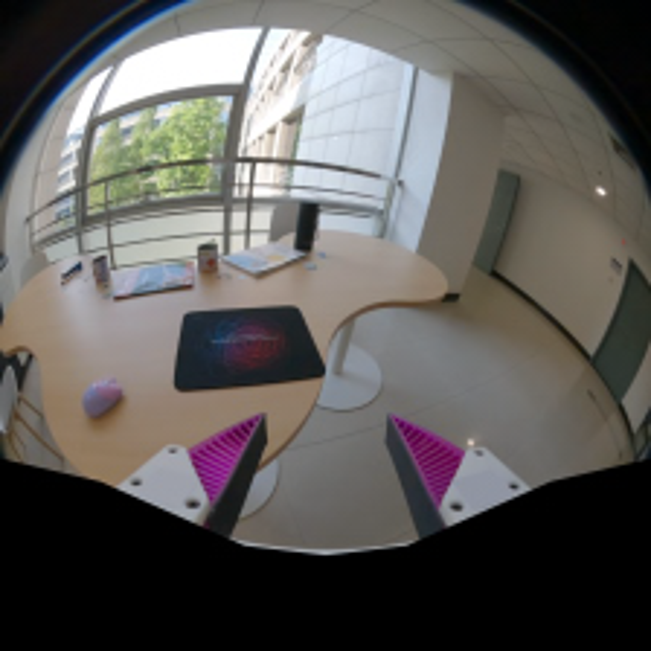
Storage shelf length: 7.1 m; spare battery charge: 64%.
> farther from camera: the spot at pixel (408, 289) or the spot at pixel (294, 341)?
The spot at pixel (408, 289), by depth.
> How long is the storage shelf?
7.1 m
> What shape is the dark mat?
It is a rectangle with rounded corners.
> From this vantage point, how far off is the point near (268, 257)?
The depth is 90.5 cm.
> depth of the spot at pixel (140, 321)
51.5 cm.
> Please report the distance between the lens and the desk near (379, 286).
It's about 87.8 cm away.
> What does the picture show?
A fisheye view from above a gripper shows a curved wooden table with a mouse, a dark mat and other small items, beside a large window and a hallway.
